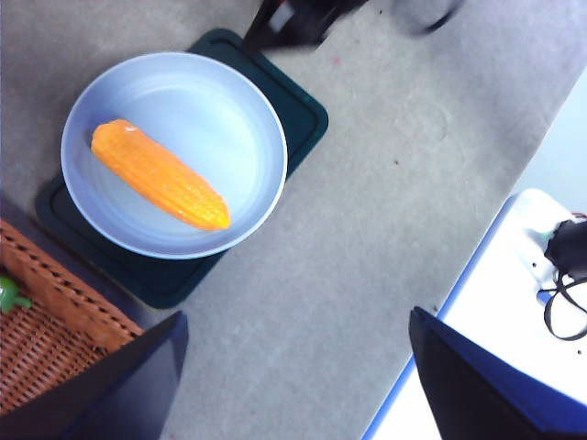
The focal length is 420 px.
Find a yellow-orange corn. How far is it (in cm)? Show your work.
Location: (160, 175)
Endpoints: (97, 126), (224, 227)
Apparent size = √((224 - 97)² + (227 - 126)²) = 162 px
Real size ≈ 14.3 cm
Distance from the camera = focal length × real size / apparent size = 420 × 14.3 / 162 = 37.1 cm
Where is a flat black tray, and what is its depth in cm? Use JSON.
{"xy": [303, 110], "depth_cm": 45.7}
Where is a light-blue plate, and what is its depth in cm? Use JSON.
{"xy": [230, 110], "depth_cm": 43.9}
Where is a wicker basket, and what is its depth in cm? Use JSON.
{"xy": [46, 313], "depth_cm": 35.8}
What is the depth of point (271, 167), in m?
0.42
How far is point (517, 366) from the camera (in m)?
0.44
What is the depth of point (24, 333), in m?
0.35
